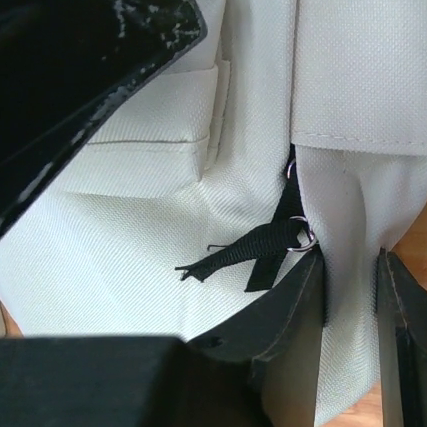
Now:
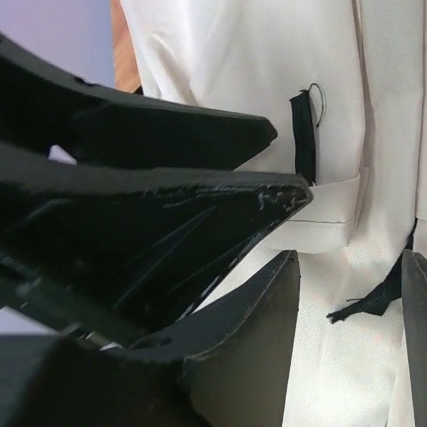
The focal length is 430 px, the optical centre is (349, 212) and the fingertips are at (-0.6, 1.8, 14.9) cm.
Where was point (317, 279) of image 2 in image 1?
[159, 222]
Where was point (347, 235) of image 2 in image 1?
[198, 163]
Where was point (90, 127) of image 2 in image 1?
out of view
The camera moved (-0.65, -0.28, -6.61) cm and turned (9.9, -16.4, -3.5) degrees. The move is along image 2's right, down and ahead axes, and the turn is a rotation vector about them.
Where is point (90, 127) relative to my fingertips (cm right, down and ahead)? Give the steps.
In image 1: out of view, so can't triangulate
Estimated depth ≈ 17.1 cm
Right of the camera = (x - centre x) × depth / focal length = (90 - 349) × 17.1 / 430 = -10.3 cm
Down from the camera = (y - centre y) × depth / focal length = (127 - 212) × 17.1 / 430 = -3.4 cm
Offset = (right, down, depth) - fingertips = (-10.3, -3.4, 17.1) - (-0.6, 1.8, 14.9) = (-9.7, -5.2, 2.2) cm
Between the fingers? no
